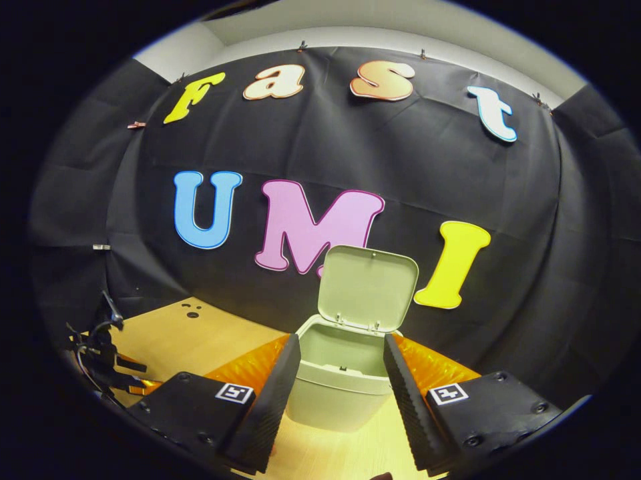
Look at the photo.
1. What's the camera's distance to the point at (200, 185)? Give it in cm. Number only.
64.5
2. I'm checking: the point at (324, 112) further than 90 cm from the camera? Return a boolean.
false
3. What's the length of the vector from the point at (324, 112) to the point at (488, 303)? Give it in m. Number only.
0.844
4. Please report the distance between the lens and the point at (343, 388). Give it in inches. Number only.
10.4
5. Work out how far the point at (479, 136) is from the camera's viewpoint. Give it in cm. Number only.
41.9
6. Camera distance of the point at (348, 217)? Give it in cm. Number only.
57.0
